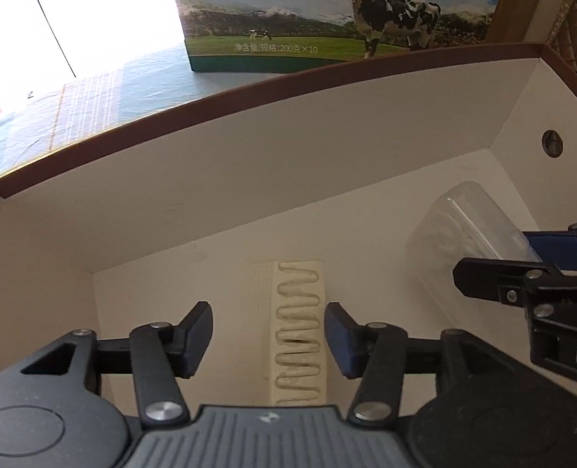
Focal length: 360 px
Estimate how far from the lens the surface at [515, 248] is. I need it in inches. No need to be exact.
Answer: 6 inches, roughly.
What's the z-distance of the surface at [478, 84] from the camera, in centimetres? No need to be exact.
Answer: Maybe 18 centimetres.
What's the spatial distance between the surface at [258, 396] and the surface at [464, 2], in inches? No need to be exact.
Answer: Approximately 13 inches.
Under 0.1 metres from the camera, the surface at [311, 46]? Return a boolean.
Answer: false
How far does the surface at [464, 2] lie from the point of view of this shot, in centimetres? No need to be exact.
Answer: That's 22 centimetres.
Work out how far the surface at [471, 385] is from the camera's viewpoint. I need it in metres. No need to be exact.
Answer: Estimated at 0.06 metres.
